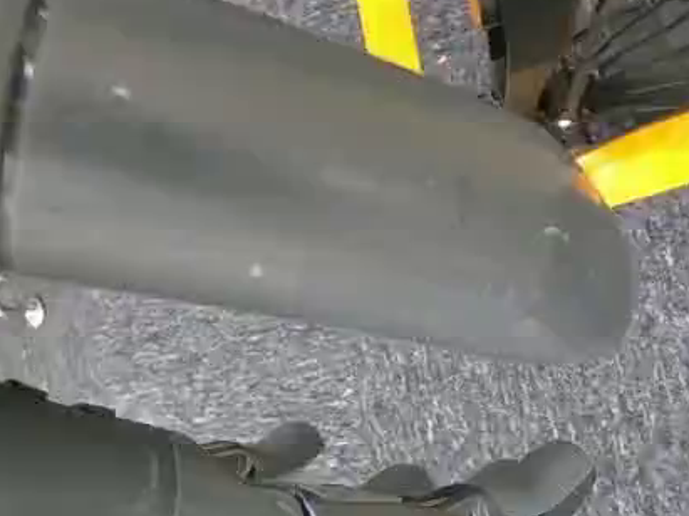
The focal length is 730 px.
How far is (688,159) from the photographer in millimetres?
549

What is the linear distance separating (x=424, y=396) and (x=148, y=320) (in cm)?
41.8

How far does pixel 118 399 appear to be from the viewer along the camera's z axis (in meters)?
0.99

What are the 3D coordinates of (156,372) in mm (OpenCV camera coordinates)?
(-239, 148, 946)

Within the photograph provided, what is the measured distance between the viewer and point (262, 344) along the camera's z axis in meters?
0.83

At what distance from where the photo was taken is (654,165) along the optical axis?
56.5 centimetres

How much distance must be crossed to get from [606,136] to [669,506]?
30.2 cm

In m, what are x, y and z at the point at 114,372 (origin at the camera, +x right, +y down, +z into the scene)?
(-0.307, 0.156, 0.996)

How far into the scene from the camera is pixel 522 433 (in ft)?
2.08

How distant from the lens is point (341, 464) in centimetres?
76.3

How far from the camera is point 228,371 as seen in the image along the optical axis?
86.7cm

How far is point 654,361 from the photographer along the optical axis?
562 millimetres

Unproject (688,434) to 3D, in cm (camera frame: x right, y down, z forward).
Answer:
(27.0, 13.9, 54.4)

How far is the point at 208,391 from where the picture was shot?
2.914 feet

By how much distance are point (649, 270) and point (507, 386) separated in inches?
6.49
